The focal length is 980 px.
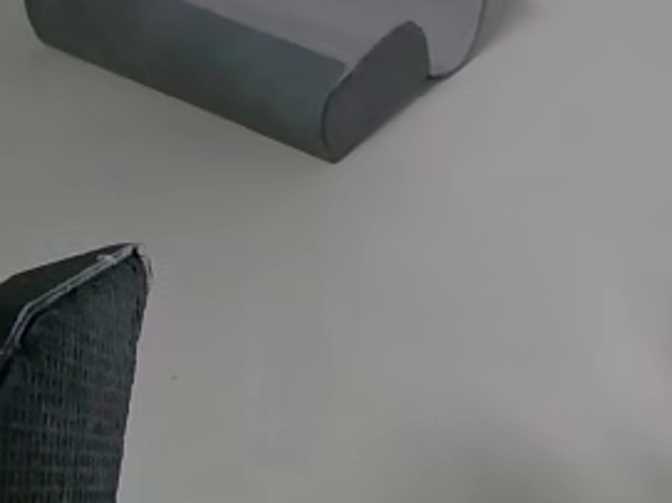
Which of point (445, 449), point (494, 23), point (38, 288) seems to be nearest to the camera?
point (38, 288)

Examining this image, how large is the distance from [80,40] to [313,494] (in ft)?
0.716

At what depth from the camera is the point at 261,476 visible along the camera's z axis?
22.1 centimetres

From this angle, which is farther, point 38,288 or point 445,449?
point 445,449

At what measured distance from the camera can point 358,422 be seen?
0.756 feet

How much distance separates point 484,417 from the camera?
0.749 ft

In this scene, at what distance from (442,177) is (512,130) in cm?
3.5

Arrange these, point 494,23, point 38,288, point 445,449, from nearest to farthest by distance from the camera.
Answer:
point 38,288 < point 445,449 < point 494,23

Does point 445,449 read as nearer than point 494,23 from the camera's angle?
Yes

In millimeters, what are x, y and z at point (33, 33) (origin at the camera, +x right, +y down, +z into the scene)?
(-119, -87, 390)

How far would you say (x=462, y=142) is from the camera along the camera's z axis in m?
0.312

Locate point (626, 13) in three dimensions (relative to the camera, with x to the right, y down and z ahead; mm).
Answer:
(113, -93, 370)

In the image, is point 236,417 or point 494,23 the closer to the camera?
point 236,417

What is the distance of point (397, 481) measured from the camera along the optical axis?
0.217 meters

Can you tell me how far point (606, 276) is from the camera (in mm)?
261

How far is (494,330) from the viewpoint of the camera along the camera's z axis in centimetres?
24.9

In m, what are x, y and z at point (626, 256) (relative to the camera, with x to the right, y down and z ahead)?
(0.080, 0.001, 0.266)

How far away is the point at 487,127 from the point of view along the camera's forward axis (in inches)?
12.55

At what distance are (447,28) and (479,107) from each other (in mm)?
47

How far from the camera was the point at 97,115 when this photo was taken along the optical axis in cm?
34.1

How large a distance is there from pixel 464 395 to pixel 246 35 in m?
0.146

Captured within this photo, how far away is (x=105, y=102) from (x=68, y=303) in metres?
0.280

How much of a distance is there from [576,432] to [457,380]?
1.24 inches
